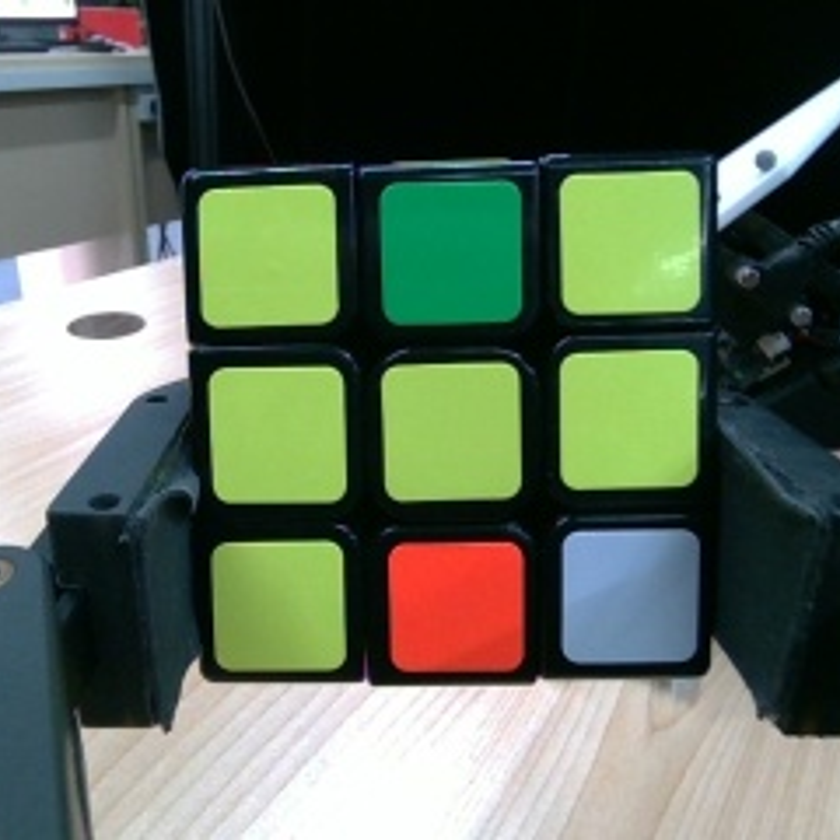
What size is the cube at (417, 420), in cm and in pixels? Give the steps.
Physical span ≈ 5.9 cm
Edges: (193, 427), (711, 413)
Span in pixels = √((711 − 193)² + (427 − 413)²) = 518 px
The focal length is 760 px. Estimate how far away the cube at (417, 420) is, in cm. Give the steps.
Distance = focal length × physical span ÷ span in pixels = 760 × 5.9 ÷ 518 = 8.7 cm
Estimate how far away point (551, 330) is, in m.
0.085
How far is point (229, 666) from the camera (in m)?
0.090
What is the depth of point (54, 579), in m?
0.074
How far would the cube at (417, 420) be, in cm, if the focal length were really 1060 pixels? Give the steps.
Distance = focal length × physical span ÷ span in pixels = 1060 × 5.9 ÷ 518 = 12.1 cm
